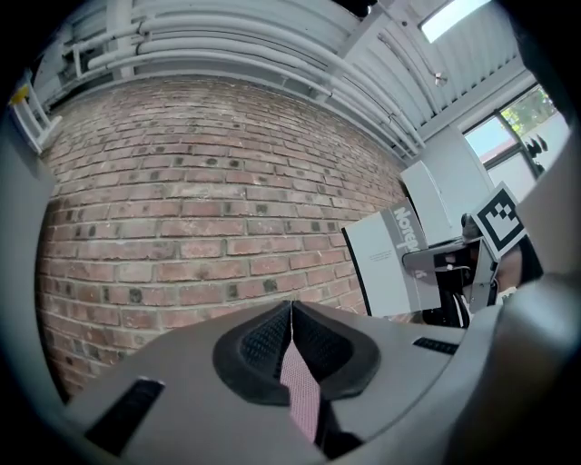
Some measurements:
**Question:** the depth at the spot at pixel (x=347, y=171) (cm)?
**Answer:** About 74 cm.

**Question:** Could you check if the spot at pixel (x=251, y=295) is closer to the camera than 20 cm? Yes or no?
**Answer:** No.

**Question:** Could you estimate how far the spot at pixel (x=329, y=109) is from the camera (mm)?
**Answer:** About 1063 mm.

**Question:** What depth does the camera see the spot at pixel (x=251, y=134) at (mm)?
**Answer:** About 514 mm.

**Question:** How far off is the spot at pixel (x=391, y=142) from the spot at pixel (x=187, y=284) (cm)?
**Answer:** About 252 cm.

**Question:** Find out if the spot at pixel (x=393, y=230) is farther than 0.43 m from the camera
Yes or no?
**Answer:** No.

